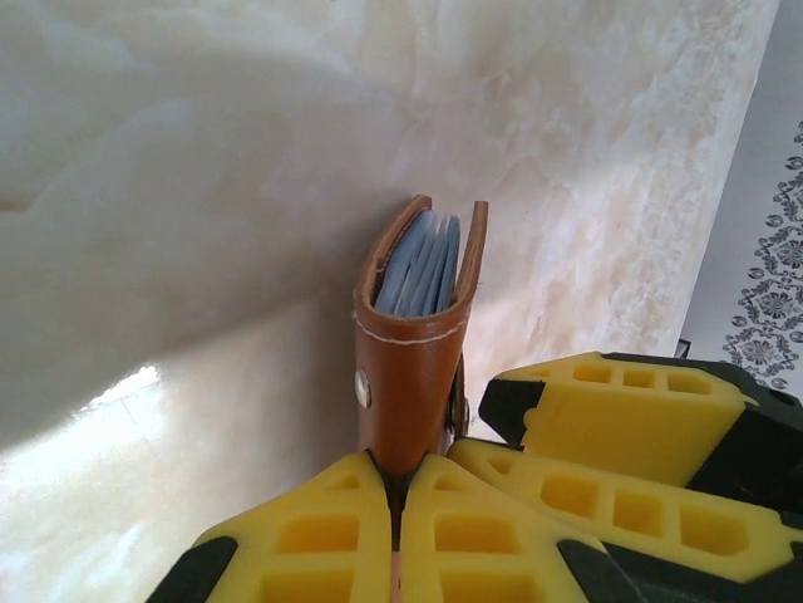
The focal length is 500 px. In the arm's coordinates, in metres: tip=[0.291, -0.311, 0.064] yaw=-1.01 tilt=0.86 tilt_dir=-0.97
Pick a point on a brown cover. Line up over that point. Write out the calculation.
Brown cover: at (408, 357)
Where the gripper would land: (251, 391)
Offset right in the image: about 0.003 m
Offset up in the image: about 0.026 m
Image right, in the arm's axes = (cos(yaw), sin(yaw)) = (cos(-1.01), sin(-1.01)) = (0.532, -0.847)
Image up, in the arm's axes = (-sin(yaw), cos(yaw)) = (0.847, 0.532)
Move = offset right * image right + offset up * image up = 0.003 * (0.532, -0.847) + 0.026 * (0.847, 0.532) = (0.024, 0.011) m
Target = tip + move = (0.291, -0.311) + (0.024, 0.011) = (0.315, -0.300) m
Length of the move = sqrt(0.024^2 + 0.011^2) = 0.026 m
Already lined up (within 0.02 m)? 0.026 >= 0.02, so no
